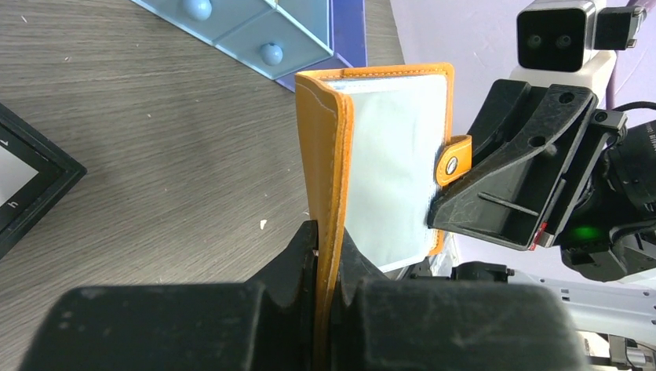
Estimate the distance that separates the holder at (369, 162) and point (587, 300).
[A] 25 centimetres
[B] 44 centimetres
[B]
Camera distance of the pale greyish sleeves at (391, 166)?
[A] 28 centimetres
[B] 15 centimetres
[B]
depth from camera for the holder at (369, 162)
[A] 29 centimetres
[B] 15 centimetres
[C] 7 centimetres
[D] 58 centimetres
[B]
